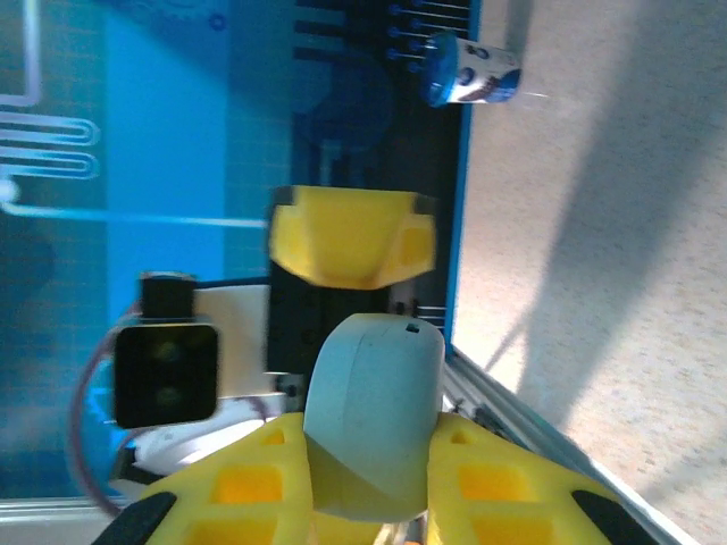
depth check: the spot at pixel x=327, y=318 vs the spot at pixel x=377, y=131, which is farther spot at pixel x=377, y=131
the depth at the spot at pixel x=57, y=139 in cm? 71.8
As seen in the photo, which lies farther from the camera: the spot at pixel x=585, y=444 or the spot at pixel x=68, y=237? spot at pixel x=68, y=237
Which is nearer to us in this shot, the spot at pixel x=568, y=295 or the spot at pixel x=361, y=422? spot at pixel x=361, y=422
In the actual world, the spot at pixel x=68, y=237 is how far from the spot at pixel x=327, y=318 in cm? 74.7
